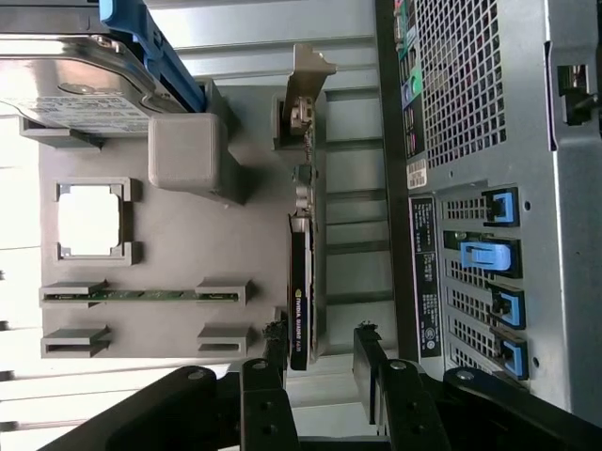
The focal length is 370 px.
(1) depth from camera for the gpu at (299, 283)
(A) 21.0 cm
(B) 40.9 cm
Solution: A
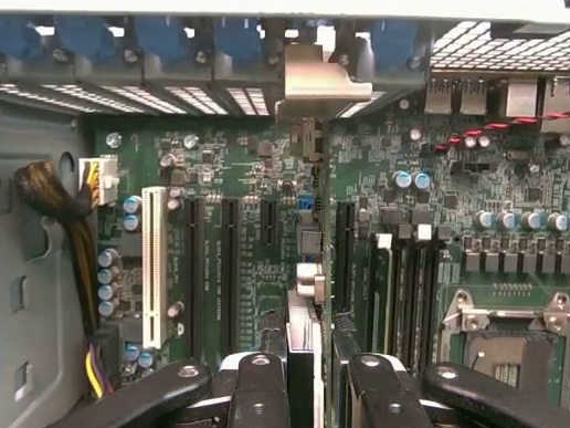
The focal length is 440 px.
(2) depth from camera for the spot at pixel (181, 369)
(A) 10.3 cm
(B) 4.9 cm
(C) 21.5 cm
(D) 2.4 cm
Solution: A
